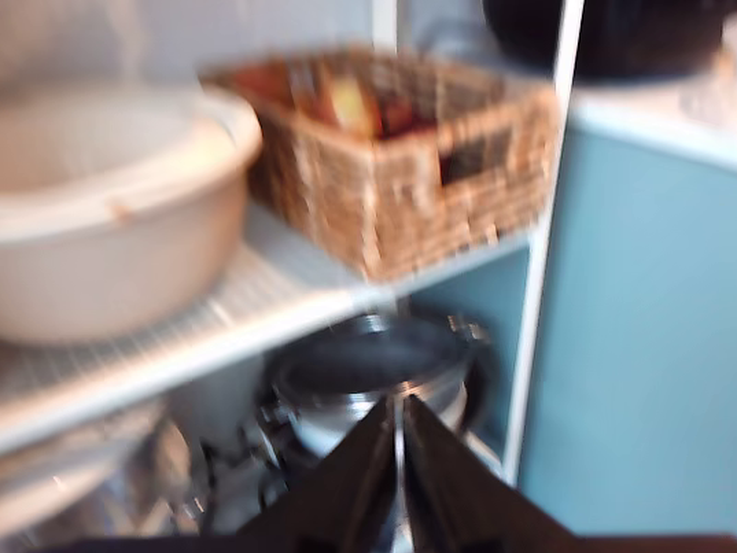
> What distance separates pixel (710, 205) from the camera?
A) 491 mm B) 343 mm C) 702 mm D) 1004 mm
A
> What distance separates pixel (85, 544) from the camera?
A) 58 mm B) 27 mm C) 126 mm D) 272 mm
A
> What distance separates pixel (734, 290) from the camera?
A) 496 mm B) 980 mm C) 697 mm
A
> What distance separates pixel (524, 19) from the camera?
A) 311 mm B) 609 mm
B
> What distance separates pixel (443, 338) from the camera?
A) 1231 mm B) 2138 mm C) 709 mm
C
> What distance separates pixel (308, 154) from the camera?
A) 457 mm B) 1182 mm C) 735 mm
A
